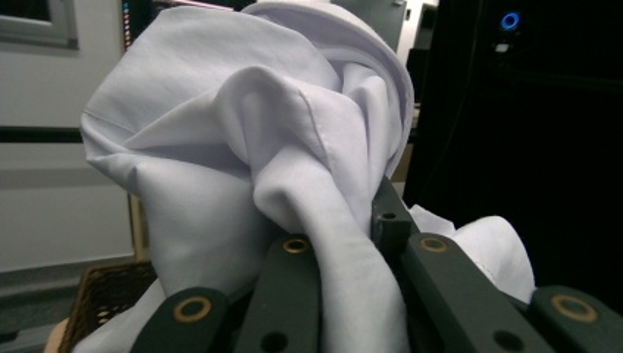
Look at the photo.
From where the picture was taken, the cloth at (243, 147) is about 0.10 m away.
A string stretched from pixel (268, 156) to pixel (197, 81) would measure 0.04 m.
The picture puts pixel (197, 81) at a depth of 0.12 m.
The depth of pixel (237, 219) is 0.10 m.
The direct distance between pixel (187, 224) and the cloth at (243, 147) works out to 0.03 m.
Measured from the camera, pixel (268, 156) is 0.10 m away.
